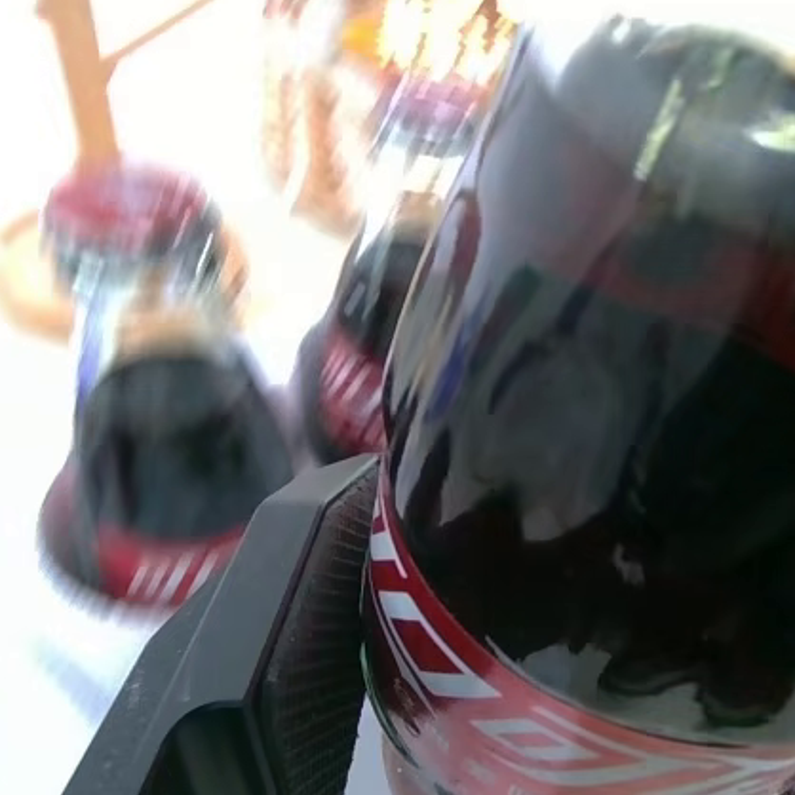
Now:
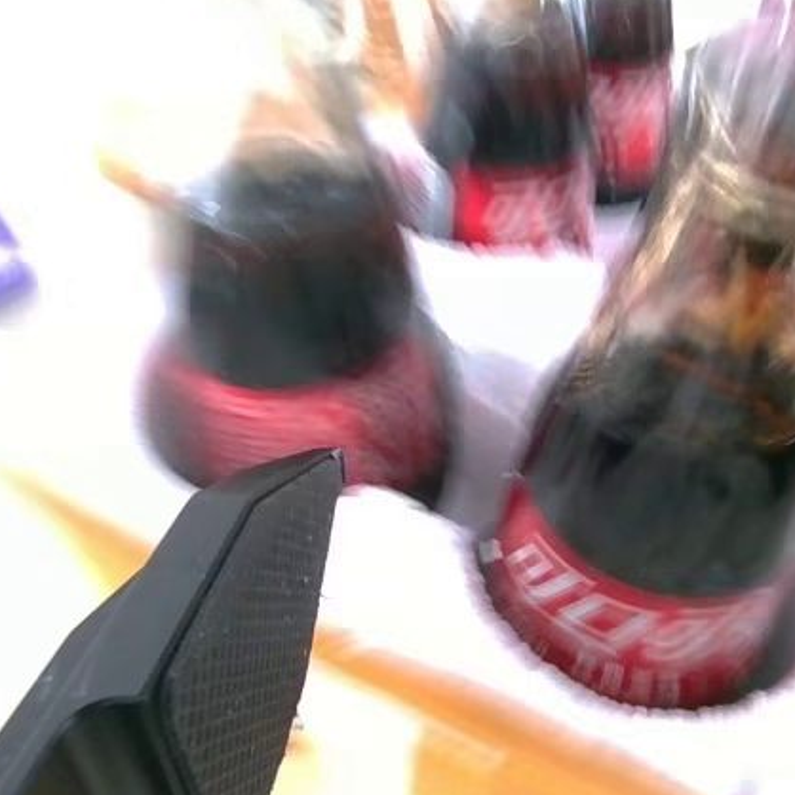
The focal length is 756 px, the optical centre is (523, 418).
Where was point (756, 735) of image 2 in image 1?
out of view
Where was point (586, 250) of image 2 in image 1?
hidden
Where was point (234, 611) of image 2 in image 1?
on the gripper
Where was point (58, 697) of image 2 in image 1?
on the gripper
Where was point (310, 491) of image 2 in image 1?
on the gripper
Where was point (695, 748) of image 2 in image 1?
out of view
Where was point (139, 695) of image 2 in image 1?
on the gripper
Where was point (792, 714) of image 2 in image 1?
out of view
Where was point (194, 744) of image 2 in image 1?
on the gripper
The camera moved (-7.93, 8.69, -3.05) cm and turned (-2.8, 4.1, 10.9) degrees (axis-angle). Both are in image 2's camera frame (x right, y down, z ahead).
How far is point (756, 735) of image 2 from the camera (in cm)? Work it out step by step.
Same point in image 1: out of view, so can't triangulate
Depth by eye ~ 11.8 cm
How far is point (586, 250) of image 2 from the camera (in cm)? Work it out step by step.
Same point in image 1: hidden, so can't triangulate
Depth by eye ~ 21.2 cm
